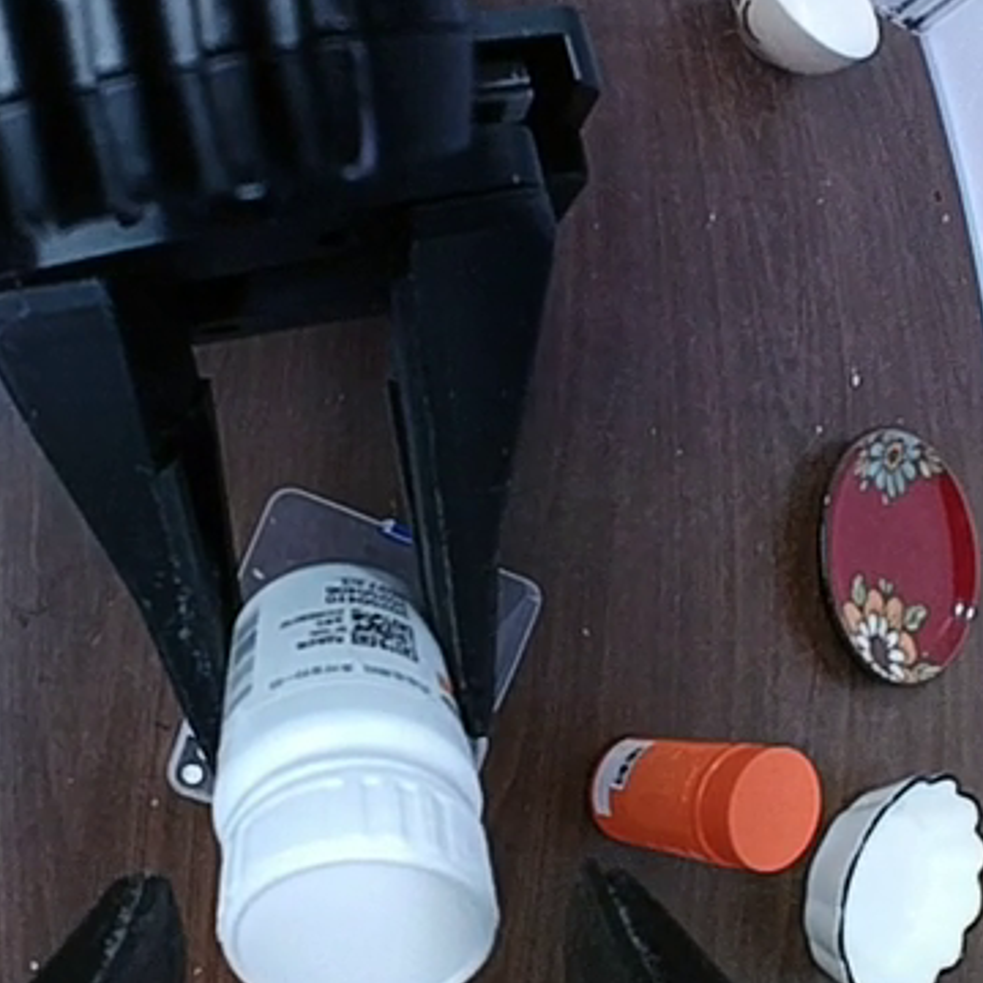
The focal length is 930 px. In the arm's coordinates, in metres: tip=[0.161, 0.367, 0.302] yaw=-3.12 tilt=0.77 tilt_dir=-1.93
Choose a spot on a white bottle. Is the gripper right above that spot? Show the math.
White bottle: pixel (356, 861)
Where the gripper would land: (375, 920)
Offset right in the image ≈ -0.007 m
Offset up in the image ≈ 0.010 m
Image right, in the arm's axes = (cos(yaw), sin(yaw)) = (cos(-3.12), sin(-3.12)) = (-1.000, -0.022)
Image up, in the arm's axes = (-sin(yaw), cos(yaw)) = (0.022, -1.000)
Move = offset right × image right + offset up × image up = -0.007 × (-1.000, -0.022) + 0.010 × (0.022, -1.000) = (0.007, -0.010) m
Goal = tip + move = (0.161, 0.367) + (0.007, -0.010) = (0.168, 0.357) m
Distance to move = √(0.007² + (-0.010)²) = 0.012 m
Lined up (within 0.02 m)? 0.012 < 0.02, so yes
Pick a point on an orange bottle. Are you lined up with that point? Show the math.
Orange bottle: pixel (719, 801)
Where the gripper would land: (375, 920)
Offset right in the image ≈ 0.210 m
Offset up in the image ≈ -0.024 m, after correcting for the viewing angle (in raw pixels, the point is above the landing spot)
Image right, in the arm's axes = (cos(yaw), sin(yaw)) = (cos(-3.12), sin(-3.12)) = (-1.000, -0.022)
Image up, in the arm's axes = (-sin(yaw), cos(yaw)) = (0.022, -1.000)
Move = offset right × image right + offset up × image up = 0.210 × (-1.000, -0.022) + (-0.024) × (0.022, -1.000) = (-0.211, 0.019) m
Goal = tip + move = (0.161, 0.367) + (-0.211, 0.019) = (-0.050, 0.386) m
Distance to move = √((-0.211)² + 0.019²) = 0.212 m
Lined up (within 0.02 m)? 0.212 ≥ 0.02, so no
